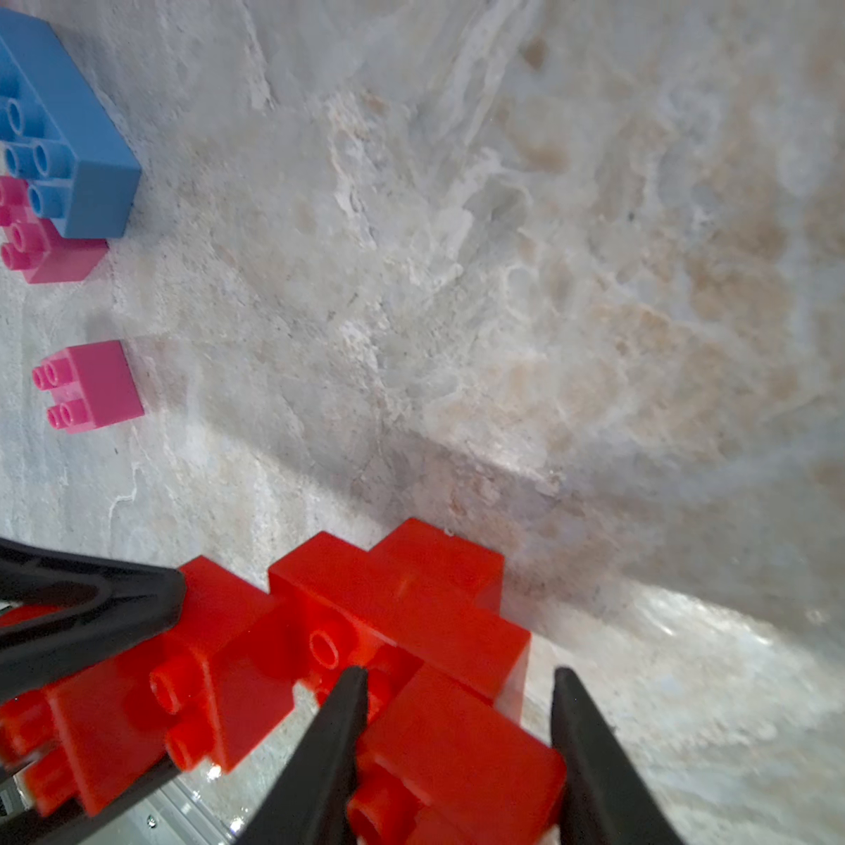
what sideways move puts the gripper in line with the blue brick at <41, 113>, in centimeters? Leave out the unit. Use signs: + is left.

+13.5

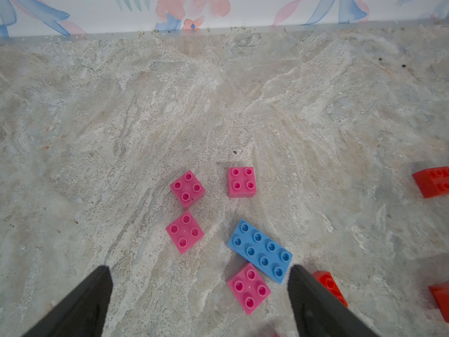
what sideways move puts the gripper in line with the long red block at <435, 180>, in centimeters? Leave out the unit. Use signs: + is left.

-29.4

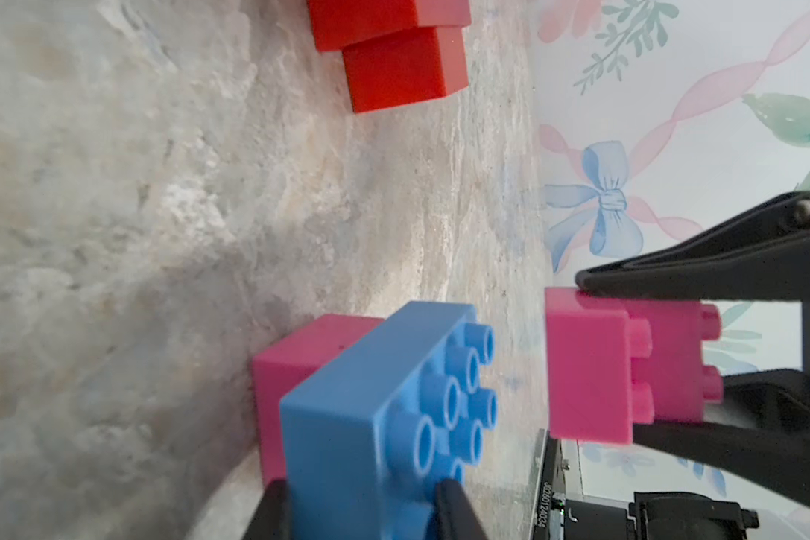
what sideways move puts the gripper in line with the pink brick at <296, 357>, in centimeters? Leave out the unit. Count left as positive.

+1.5

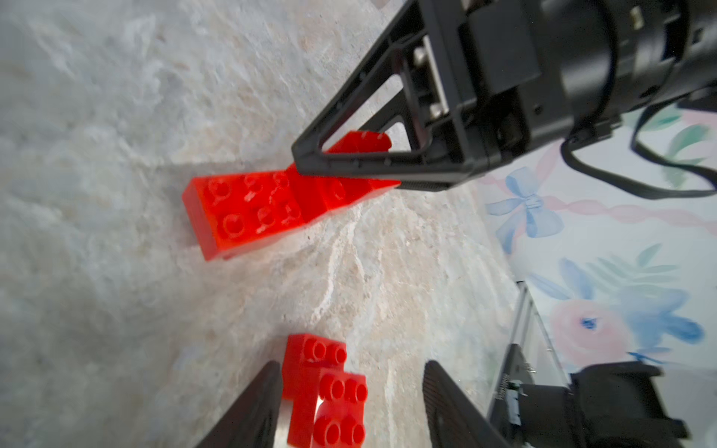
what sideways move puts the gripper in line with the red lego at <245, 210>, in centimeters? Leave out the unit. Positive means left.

+5.0

